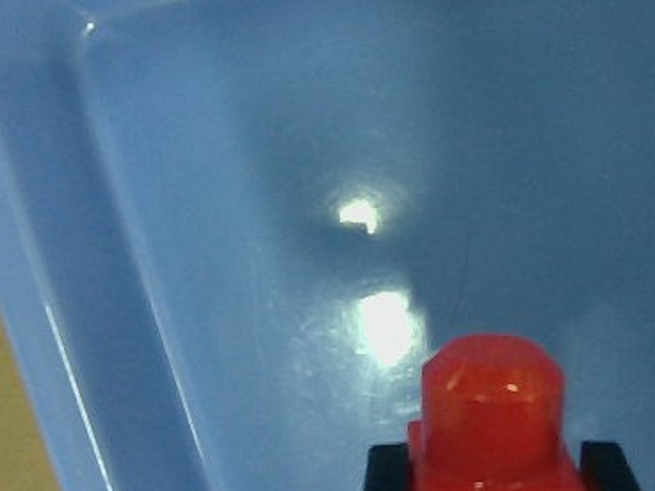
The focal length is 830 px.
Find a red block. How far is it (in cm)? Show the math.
Location: (492, 481)
Edge pixels: (413, 477), (581, 477)
Span in pixels = 581 - 413 = 168 px
True span ≈ 2.9 cm
Depth = focal length × true span / span in pixels = 830 × 2.9 / 168 = 14.3 cm
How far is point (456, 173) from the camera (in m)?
0.221
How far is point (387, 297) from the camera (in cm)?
22.5
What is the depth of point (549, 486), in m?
0.142
